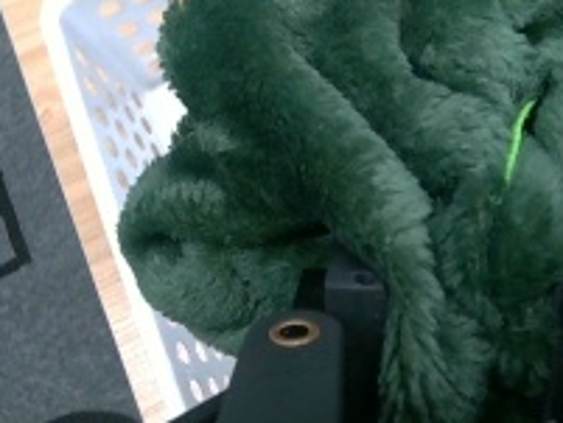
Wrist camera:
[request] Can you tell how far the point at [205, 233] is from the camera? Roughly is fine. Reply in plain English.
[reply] 101mm, roughly.
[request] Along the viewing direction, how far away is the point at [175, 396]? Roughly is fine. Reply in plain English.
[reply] The camera is 211mm from the point at [175, 396].
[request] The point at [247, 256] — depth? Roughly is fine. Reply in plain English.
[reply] Its depth is about 101mm.
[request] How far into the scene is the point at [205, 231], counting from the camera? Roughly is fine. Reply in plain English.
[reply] Maybe 101mm.
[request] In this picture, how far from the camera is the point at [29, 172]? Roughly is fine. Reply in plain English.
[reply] The point at [29, 172] sits about 1051mm away.
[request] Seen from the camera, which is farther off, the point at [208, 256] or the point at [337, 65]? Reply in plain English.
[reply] The point at [208, 256], it's more distant.
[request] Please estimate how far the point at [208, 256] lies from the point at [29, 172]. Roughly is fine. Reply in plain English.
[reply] It comes to 1026mm.
